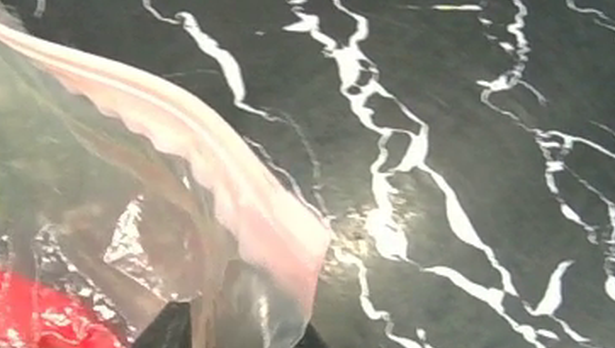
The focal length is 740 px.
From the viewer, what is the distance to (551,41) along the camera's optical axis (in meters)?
0.30

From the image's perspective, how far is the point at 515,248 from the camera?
286 mm

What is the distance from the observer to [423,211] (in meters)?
0.29

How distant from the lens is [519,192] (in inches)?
11.46

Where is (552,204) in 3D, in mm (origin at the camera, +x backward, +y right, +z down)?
(-289, 92, 12)

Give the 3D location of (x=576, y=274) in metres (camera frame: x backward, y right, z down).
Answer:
(-0.282, 0.099, 0.038)

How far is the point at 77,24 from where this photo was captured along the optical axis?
325 mm

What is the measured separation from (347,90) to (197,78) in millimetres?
63

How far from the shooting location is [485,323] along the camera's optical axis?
0.28 m

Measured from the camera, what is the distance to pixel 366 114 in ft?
1.00

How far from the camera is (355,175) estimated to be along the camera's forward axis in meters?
0.30

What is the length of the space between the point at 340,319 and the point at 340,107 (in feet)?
0.28

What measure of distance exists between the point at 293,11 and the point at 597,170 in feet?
0.45

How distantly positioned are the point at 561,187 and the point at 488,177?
0.089ft

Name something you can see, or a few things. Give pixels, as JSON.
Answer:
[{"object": "pinkish-red zipper", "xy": [111, 92]}]
